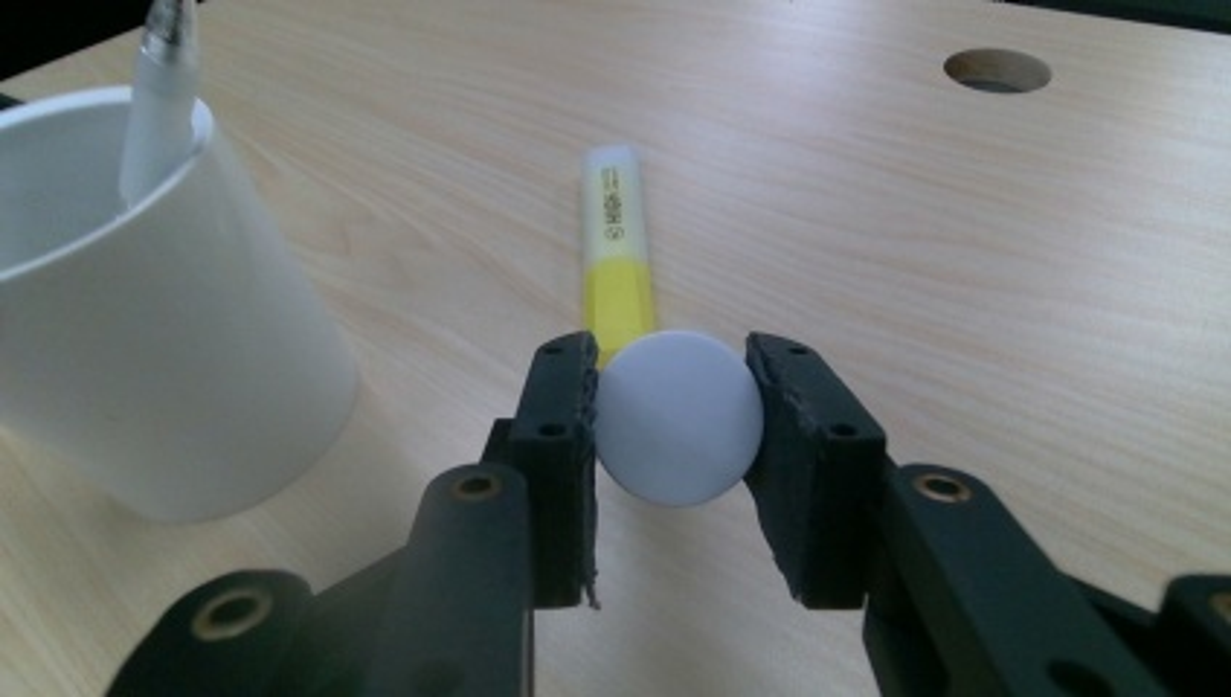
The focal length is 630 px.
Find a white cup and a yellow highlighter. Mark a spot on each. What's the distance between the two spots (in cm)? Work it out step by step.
White cup: at (181, 376), depth: about 15.5 cm
Yellow highlighter: at (616, 251), depth: about 23.1 cm
Difference across the image: about 11.6 cm
Depth difference = 23.1 - 15.5 = 7.6 cm
Distance = sqrt(difference across the image^2 + depth difference^2) = sqrt(11.6^2 + 7.6^2) = 13.9 cm
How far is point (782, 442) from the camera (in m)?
0.085
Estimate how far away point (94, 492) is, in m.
0.200
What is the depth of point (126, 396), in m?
0.150
